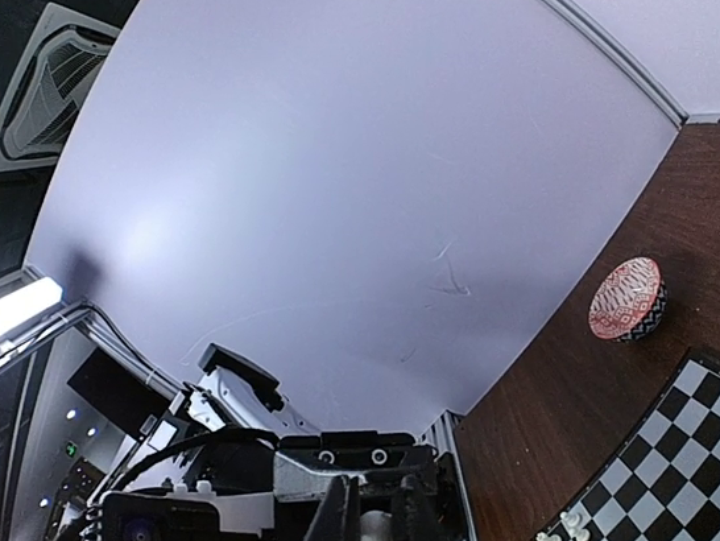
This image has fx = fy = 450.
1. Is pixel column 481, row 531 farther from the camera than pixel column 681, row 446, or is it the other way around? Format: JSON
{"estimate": "pixel column 481, row 531"}
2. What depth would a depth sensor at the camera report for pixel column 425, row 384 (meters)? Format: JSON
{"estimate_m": 0.825}
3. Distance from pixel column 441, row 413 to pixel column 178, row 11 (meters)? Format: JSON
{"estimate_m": 0.898}
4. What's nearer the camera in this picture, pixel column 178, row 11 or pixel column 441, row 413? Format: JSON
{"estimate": "pixel column 178, row 11"}
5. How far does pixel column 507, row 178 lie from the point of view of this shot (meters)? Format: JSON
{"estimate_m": 0.716}
